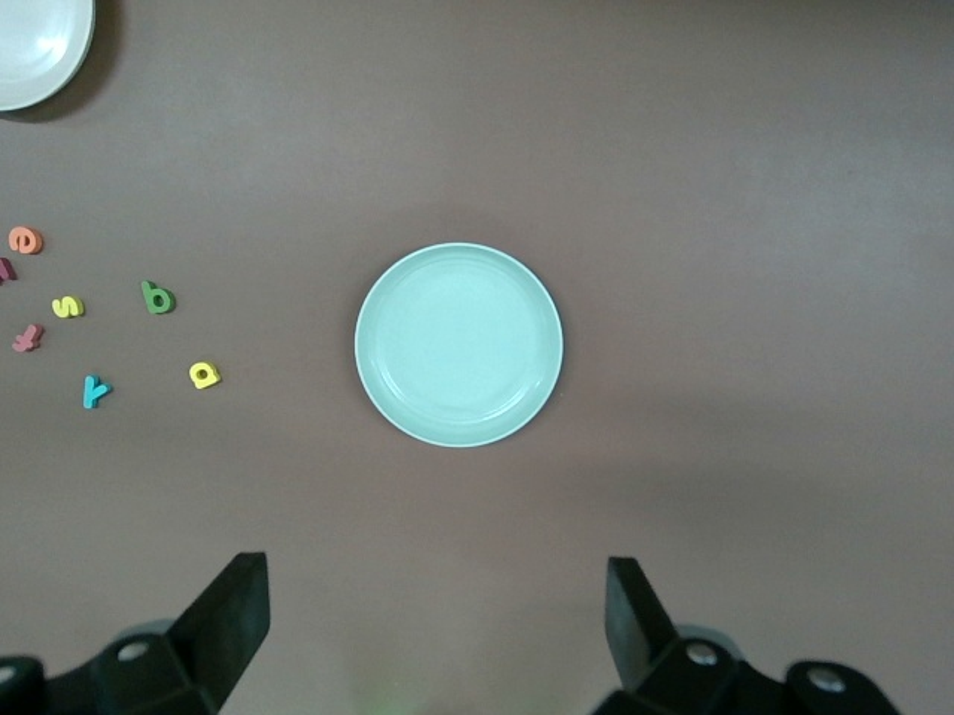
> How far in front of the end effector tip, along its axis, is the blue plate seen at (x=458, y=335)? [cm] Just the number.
41.5
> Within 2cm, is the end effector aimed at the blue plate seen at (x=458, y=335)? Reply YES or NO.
NO.
